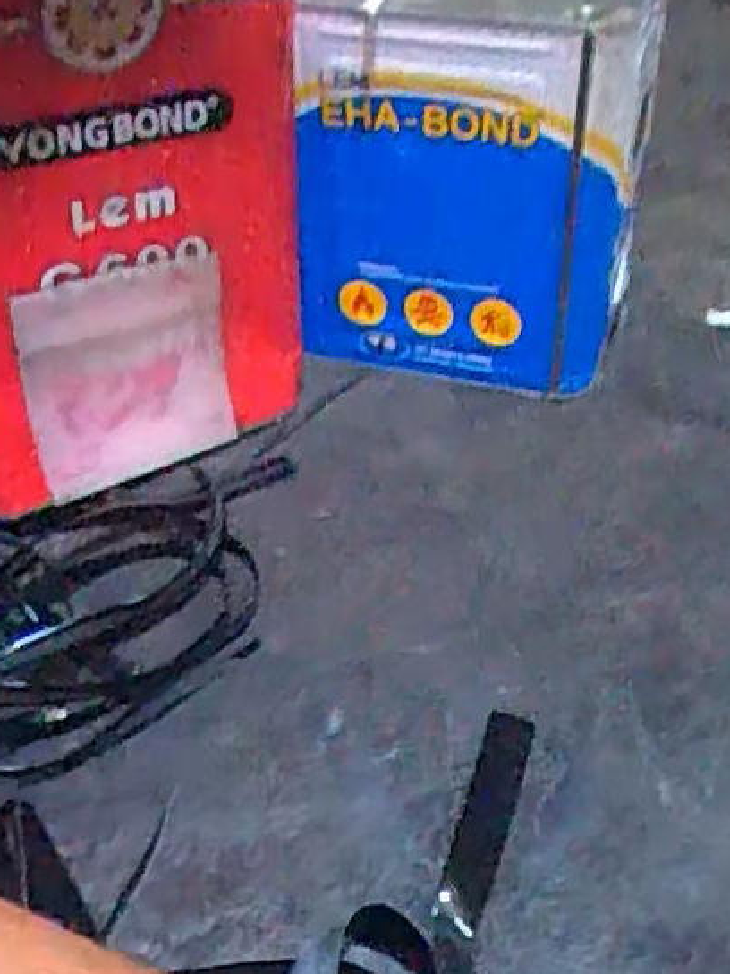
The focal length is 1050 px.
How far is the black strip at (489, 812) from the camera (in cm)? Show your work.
Edges: (517, 715), (453, 926)
Real size ≈ 11.6 cm
Size in pixels = √((517 - 453)² + (926 - 715)²) = 220 px
Distance from the camera = focal length · real size / size in pixels = 1050 · 11.6 / 220 = 55.4 cm
